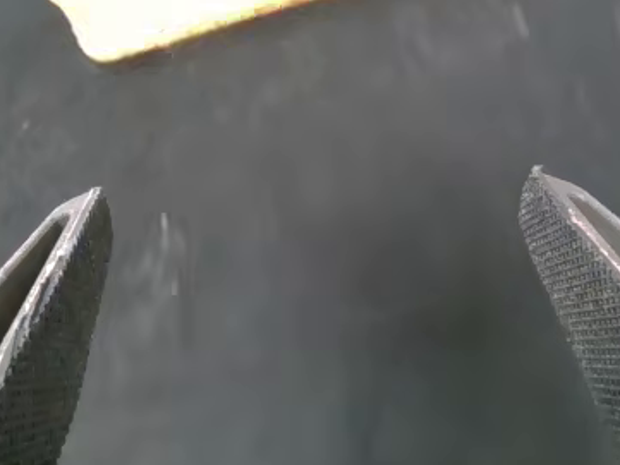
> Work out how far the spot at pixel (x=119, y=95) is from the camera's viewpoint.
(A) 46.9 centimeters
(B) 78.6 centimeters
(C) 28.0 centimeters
A
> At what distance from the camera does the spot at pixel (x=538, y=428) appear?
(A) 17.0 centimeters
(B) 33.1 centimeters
B
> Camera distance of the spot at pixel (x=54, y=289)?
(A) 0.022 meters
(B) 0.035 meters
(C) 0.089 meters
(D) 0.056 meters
C
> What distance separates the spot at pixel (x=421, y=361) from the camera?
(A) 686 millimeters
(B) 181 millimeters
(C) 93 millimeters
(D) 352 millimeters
D
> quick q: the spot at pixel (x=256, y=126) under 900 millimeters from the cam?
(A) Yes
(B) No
A
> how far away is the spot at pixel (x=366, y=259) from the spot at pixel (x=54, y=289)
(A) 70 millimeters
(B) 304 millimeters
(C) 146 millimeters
B
